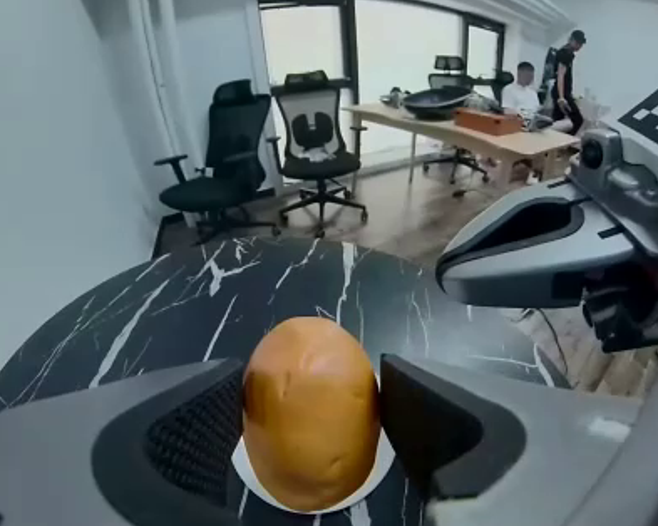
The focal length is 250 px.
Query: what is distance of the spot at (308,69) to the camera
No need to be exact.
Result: About 1941 mm
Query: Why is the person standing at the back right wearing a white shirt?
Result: The standing person is wearing a black shirt, not a white one.
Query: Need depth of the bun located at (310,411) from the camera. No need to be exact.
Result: About 81 mm
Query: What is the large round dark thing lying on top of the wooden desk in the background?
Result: A black pan or wok
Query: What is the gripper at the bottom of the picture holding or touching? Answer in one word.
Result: Bread
